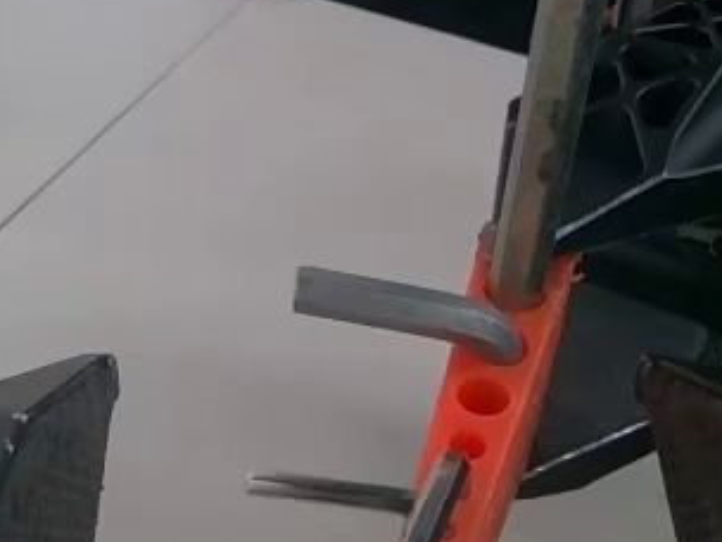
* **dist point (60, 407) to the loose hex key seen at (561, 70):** 0.055 m
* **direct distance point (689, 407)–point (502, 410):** 0.019 m
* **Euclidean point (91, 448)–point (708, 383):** 0.060 m
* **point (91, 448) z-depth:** 0.091 m
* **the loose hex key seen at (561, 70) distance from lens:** 0.088 m
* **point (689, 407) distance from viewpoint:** 0.092 m
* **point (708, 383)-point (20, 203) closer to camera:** Point (708, 383)
